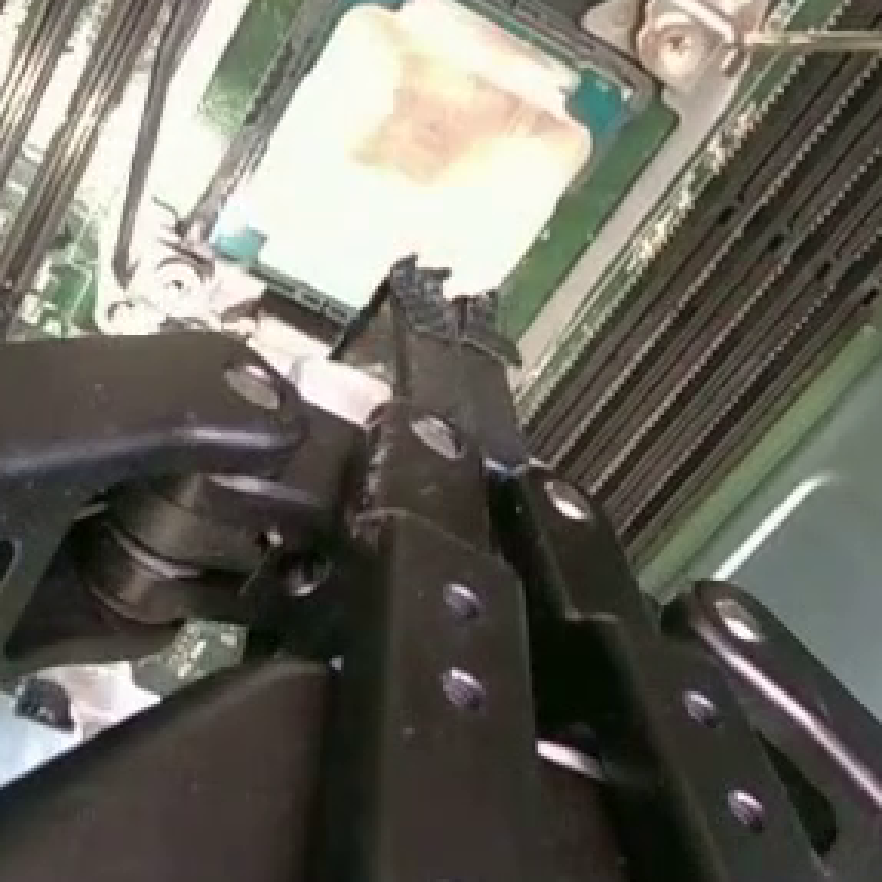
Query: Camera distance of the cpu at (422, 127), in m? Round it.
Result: I'd say 0.18 m.
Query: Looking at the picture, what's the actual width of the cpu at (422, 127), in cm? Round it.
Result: 4 cm wide.
